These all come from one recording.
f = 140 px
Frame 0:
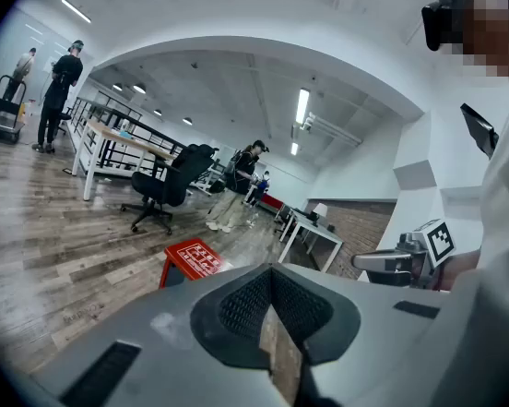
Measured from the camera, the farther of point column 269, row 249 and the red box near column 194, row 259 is point column 269, row 249.
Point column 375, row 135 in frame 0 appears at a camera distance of 1.9 metres.
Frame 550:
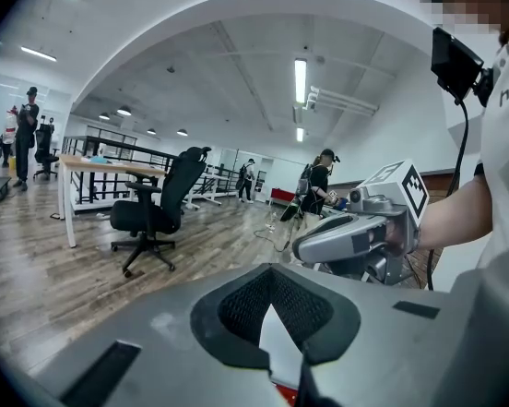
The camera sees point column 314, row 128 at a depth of 4.0 metres.
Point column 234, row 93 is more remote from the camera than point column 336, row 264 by 3.4 metres.
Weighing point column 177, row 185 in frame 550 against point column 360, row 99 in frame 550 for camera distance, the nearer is point column 177, row 185 in frame 550.
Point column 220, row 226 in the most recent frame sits 2.4 metres from the camera.
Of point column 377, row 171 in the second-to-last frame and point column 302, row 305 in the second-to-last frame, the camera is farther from point column 377, row 171 in the second-to-last frame.
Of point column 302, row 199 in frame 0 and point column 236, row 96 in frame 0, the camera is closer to point column 236, row 96 in frame 0.
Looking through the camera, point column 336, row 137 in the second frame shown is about 4.0 metres away.
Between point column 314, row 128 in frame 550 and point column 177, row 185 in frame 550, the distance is 4.5 metres.
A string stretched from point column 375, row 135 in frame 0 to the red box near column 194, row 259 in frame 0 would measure 3.2 metres.
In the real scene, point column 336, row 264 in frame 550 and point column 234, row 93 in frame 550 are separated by 4.9 metres, point to point.
